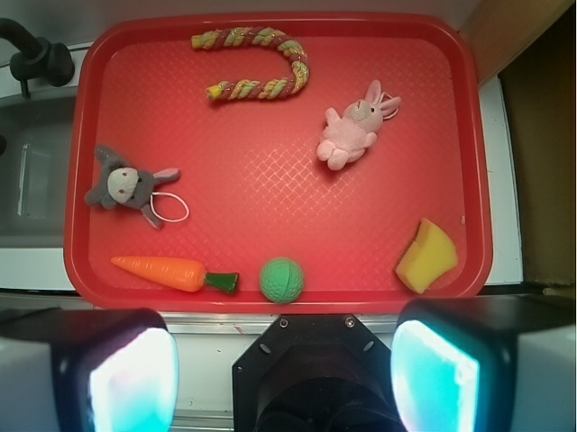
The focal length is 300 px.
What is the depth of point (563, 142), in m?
0.23
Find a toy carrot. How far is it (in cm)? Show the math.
Position in the image: (167, 272)
Edge pixels: (171, 287), (176, 258)
Span in the image = √((176 - 171)² + (287 - 258)²) = 29 px
Physical span ≈ 2.6 cm
Distance = focal length · physical span / span in the image = 300 · 2.6 / 29 = 26.9 cm
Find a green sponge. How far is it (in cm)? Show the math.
Position in the image: (427, 257)
Edge pixels: (413, 291), (444, 232)
Span in the image = √((444 - 413)² + (291 - 232)²) = 67 px
Physical span ≈ 5.8 cm
Distance = focal length · physical span / span in the image = 300 · 5.8 / 67 = 26.0 cm
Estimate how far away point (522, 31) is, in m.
0.21
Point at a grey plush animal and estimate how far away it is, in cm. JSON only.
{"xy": [125, 187], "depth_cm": 26.8}
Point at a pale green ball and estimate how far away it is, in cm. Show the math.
Position in the image: (281, 279)
Edge pixels: (282, 258), (282, 303)
Span in the image = 303 - 258 = 45 px
Physical span ≈ 3.7 cm
Distance = focal length · physical span / span in the image = 300 · 3.7 / 45 = 24.7 cm
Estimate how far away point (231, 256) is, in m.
0.28
